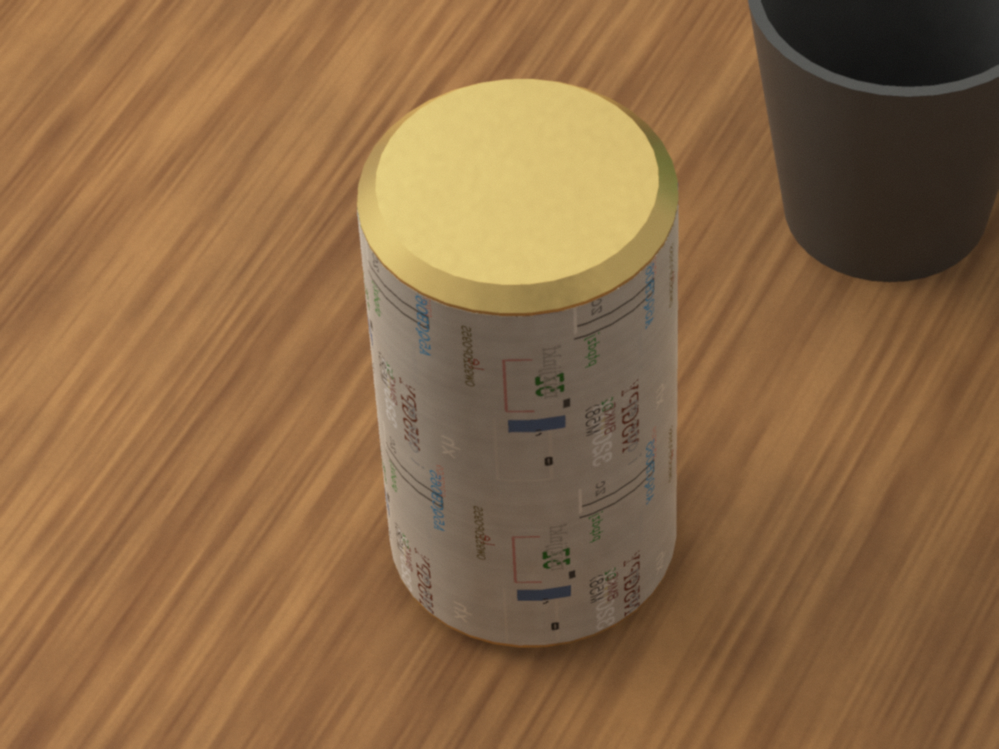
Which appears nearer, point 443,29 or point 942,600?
point 942,600

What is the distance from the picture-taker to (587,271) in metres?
0.675

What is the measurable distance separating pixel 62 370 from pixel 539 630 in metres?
0.146

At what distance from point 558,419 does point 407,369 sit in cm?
3.3

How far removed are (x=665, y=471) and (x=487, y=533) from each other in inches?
1.70

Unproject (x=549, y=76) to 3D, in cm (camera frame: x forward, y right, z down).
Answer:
(88.4, 1.3, -7.8)

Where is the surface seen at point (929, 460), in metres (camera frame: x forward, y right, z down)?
(0.797, 0.101, 0.020)

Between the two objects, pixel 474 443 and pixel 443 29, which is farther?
pixel 443 29

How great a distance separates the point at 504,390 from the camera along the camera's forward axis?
69.2cm

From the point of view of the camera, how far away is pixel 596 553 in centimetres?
74.0

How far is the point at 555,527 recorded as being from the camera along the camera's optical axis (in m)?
0.728

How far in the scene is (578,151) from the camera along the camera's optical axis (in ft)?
2.285

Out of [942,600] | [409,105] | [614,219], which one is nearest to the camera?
[614,219]

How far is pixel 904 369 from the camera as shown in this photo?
815 mm

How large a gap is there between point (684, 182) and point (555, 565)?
0.153 metres

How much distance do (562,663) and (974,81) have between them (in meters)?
0.162

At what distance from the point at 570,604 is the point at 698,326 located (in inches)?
4.08

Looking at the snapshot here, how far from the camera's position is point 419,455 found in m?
0.723

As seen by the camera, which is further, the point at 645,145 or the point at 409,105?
the point at 409,105

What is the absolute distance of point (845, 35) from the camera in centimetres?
83.9

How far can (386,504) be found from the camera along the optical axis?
0.769 meters

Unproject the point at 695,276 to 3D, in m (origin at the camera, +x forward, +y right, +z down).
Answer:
(0.837, 0.048, -0.024)

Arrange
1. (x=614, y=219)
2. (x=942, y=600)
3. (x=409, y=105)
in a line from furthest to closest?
1. (x=409, y=105)
2. (x=942, y=600)
3. (x=614, y=219)
